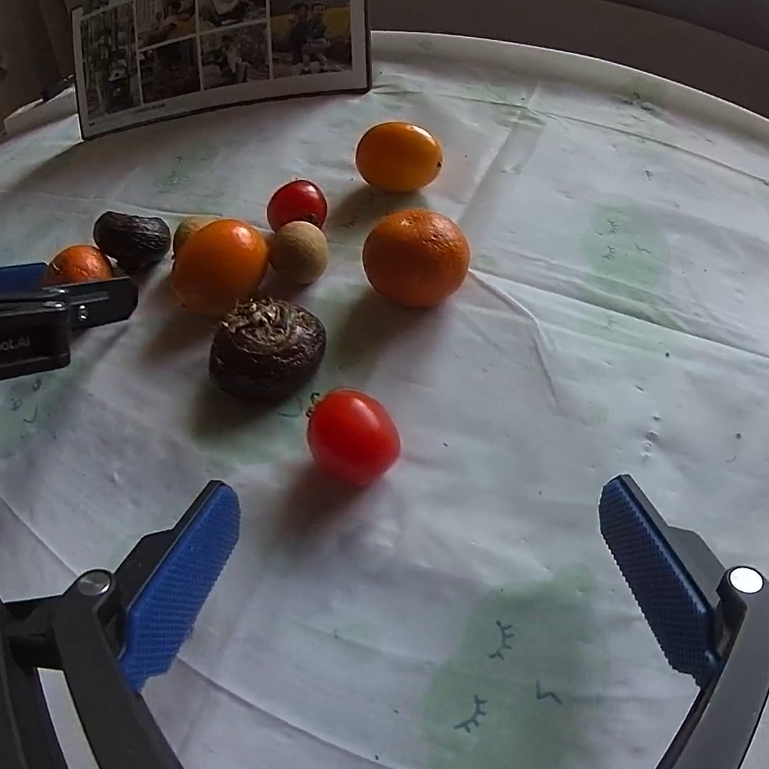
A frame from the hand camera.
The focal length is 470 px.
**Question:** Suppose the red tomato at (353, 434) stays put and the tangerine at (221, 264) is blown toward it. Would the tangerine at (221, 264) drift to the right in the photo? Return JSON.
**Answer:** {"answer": "yes"}

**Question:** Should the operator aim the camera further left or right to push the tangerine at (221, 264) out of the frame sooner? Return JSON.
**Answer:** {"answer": "right"}

